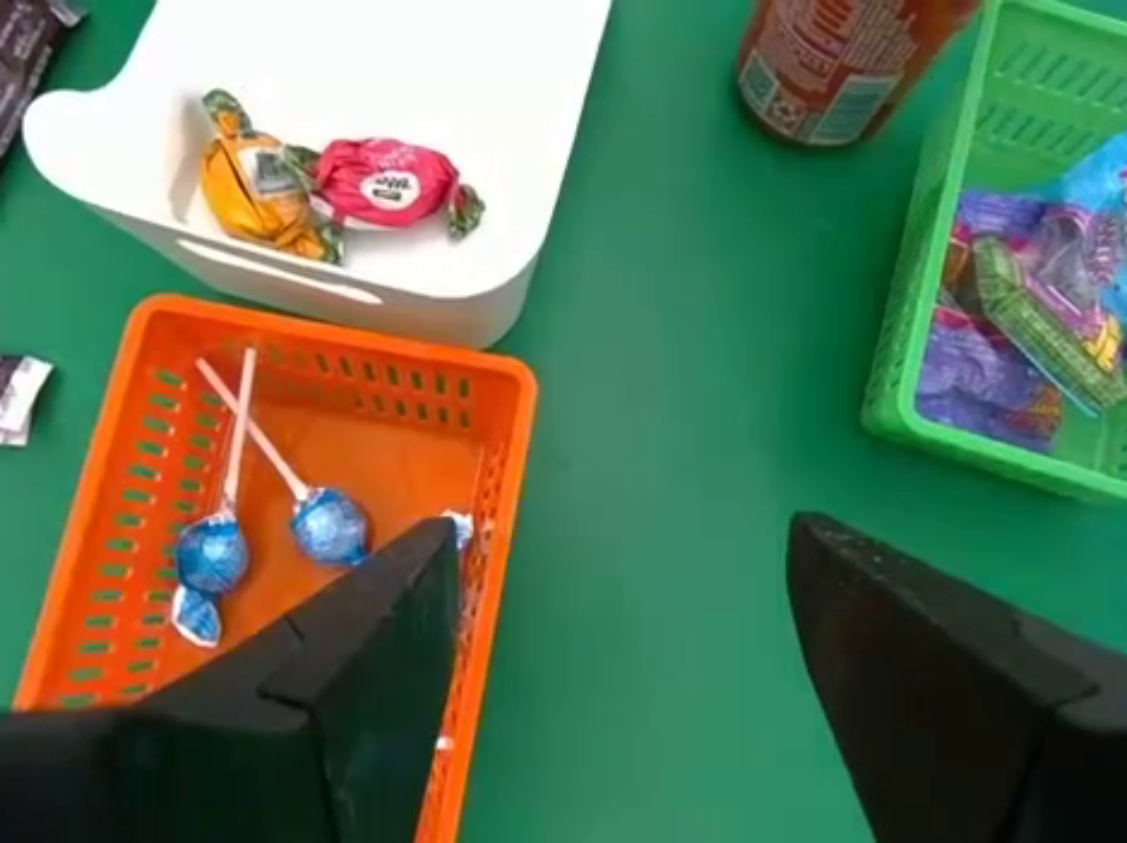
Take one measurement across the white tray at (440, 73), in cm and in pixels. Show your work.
Real size ~ 13.1 cm
Edge pixels: (44, 172), (563, 172)
Apparent size = 563 - 44 = 519 px
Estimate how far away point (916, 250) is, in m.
0.25
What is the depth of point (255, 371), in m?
0.24
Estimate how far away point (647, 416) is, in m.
0.27
